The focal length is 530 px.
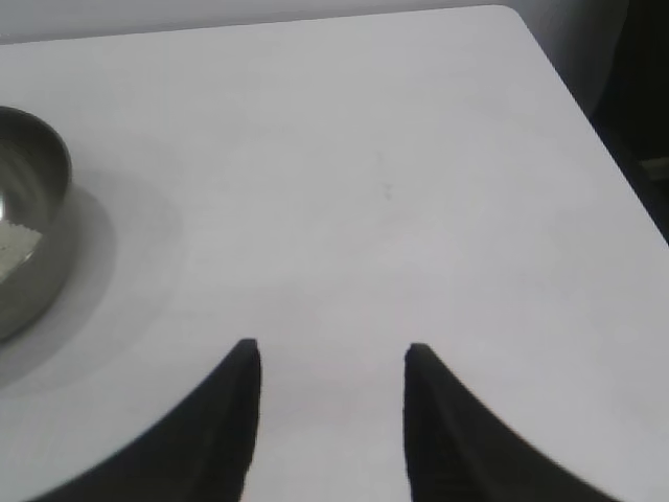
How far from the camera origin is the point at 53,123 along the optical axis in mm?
528

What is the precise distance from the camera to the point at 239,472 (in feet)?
0.334

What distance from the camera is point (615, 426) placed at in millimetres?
321

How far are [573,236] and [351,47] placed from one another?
1.057 feet

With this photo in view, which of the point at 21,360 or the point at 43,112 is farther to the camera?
the point at 43,112

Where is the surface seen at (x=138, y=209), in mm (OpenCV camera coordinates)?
(-167, -25, 451)

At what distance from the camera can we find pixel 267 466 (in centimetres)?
31.5

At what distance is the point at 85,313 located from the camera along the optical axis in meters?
0.388

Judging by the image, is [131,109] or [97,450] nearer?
[97,450]

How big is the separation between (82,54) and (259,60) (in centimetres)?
20.3

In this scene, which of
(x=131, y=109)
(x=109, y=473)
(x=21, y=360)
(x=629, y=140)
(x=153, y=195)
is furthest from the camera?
(x=629, y=140)

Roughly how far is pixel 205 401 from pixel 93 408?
0.966 feet

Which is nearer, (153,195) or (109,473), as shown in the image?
(109,473)

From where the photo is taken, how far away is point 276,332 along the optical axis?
0.371 meters

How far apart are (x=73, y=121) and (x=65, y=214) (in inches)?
8.55

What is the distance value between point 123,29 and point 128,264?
386 millimetres

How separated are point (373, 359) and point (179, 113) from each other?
0.324 meters

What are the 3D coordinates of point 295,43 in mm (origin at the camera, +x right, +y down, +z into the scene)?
(-48, -220, 603)

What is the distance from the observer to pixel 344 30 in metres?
0.616

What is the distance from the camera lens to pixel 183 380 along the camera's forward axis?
35.2cm

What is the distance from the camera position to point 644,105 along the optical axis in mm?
711

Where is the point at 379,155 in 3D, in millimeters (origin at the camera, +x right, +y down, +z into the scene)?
(38, -76, 481)

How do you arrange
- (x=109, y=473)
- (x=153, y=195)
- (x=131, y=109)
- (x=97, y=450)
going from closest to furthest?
(x=109, y=473) < (x=97, y=450) < (x=153, y=195) < (x=131, y=109)
